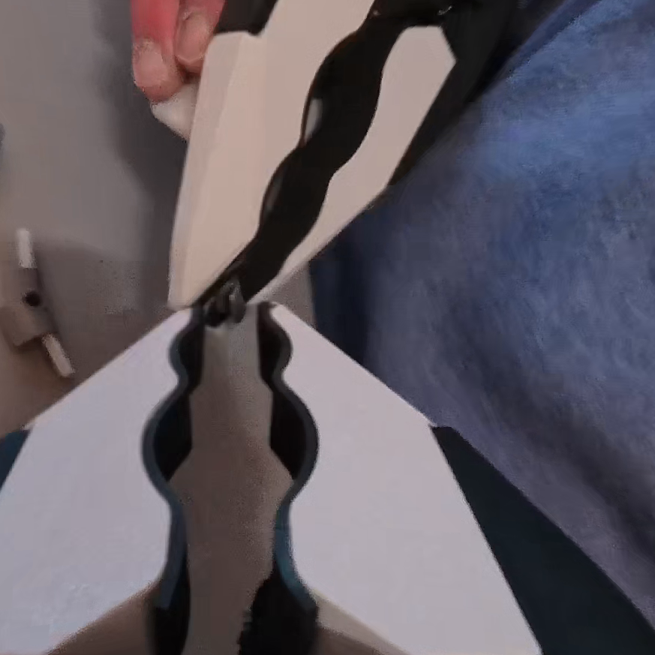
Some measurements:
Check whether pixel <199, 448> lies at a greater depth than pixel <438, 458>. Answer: Yes.
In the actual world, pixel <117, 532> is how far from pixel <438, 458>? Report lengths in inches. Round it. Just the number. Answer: 2
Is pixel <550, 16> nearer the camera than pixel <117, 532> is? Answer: No.
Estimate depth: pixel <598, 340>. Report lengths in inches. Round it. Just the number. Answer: 9
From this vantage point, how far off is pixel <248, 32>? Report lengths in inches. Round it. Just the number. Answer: 5
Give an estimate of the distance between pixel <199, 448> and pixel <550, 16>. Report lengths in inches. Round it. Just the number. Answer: 10
